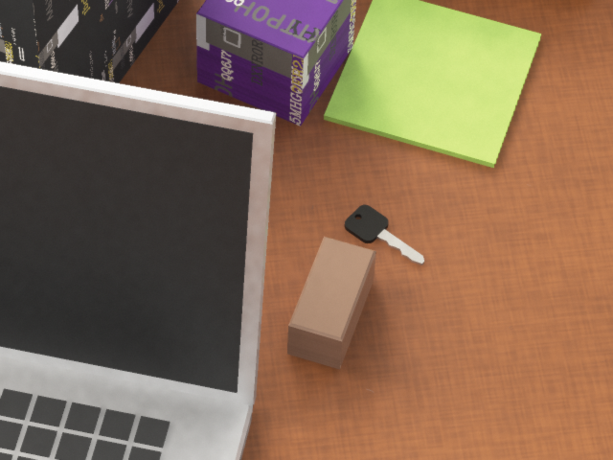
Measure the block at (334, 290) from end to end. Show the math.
Physical size ≈ 6.9 cm
Endpoints: (309, 360), (352, 244)
Size in the image = √((352 − 309)² + (360 − 244)²) = 124 px
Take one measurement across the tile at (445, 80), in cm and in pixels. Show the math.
Physical size ≈ 10.5 cm
Endpoints: (350, 53), (517, 101)
Size in the image = √((517 − 350)² + (101 − 53)²) = 174 px
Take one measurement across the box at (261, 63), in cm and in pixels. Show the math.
Physical size ≈ 8.8 cm
Endpoints: (197, 63), (341, 63)
Size in the image = 341 − 197 = 144 px
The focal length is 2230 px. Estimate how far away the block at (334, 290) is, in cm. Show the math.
Depth = focal length × physical size ÷ size in the image = 2230 × 6.9 ÷ 124 = 124.1 cm
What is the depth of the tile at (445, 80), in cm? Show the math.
Depth = focal length × physical size ÷ size in the image = 2230 × 10.5 ÷ 174 = 134.6 cm
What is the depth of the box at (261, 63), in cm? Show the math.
Depth = focal length × physical size ÷ size in the image = 2230 × 8.8 ÷ 144 = 136.3 cm
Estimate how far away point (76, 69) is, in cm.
126.2
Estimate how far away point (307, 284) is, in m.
1.22
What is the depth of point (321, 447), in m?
1.20
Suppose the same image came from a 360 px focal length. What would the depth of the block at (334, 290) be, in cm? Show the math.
Depth = focal length × physical size ÷ size in the image = 360 × 6.9 ÷ 124 = 20.0 cm
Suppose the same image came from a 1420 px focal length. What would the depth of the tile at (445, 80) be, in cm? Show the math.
Depth = focal length × physical size ÷ size in the image = 1420 × 10.5 ÷ 174 = 85.7 cm
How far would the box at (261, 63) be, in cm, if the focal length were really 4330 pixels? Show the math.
Depth = focal length × physical size ÷ size in the image = 4330 × 8.8 ÷ 144 = 264.6 cm
